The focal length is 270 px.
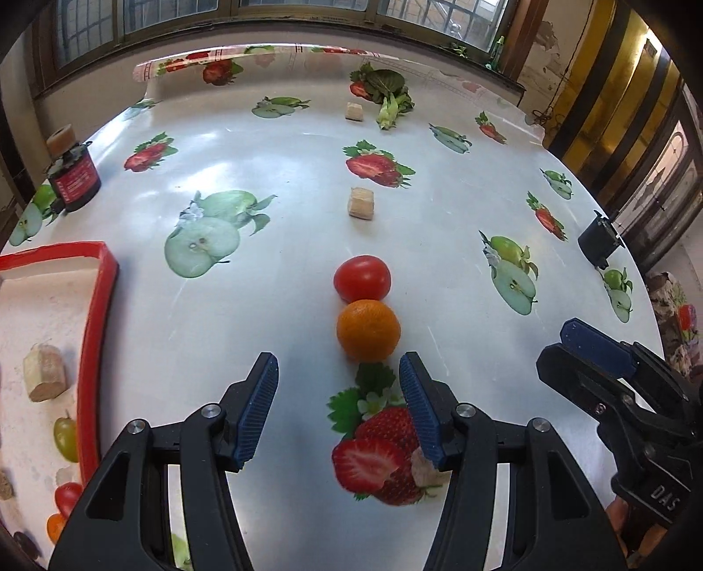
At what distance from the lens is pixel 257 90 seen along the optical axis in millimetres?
350

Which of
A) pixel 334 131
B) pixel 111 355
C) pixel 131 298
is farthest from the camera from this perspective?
pixel 334 131

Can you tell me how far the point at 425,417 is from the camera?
80mm

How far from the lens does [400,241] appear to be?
21.0 cm

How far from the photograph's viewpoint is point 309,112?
322 millimetres

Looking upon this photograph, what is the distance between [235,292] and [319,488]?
128 mm

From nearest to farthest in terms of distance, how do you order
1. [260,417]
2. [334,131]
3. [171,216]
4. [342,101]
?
[260,417] → [171,216] → [334,131] → [342,101]

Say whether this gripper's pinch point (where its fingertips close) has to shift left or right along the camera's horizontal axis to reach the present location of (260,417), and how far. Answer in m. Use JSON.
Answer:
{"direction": "left", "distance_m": 0.029}

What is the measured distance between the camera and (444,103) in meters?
0.409

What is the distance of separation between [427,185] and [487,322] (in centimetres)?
15.8

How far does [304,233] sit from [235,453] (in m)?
0.162

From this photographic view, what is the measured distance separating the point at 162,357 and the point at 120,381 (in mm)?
36

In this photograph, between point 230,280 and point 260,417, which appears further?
point 230,280

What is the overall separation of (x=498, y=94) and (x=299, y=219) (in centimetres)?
135.3

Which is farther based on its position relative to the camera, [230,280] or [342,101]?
[342,101]

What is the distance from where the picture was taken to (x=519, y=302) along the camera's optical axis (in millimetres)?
201

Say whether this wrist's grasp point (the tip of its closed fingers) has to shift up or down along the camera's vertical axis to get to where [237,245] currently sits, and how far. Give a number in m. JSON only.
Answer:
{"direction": "up", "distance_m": 0.066}

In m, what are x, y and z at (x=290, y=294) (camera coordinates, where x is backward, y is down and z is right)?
(-0.171, 0.004, -0.031)

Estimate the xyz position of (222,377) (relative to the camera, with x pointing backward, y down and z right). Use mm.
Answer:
(-137, 50, -65)

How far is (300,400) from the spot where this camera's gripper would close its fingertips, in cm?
3.4

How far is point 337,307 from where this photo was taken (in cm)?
17.2

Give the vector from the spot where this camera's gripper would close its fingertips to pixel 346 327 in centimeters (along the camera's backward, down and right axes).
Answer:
(-1.2, -1.4, 0.4)

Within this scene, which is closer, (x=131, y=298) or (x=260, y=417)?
(x=260, y=417)

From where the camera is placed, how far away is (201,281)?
0.165m

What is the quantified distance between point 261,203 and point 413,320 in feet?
0.491

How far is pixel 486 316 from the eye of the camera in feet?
0.612

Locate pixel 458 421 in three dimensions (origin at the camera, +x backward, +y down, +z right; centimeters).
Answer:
(-7.2, 4.2, 3.8)
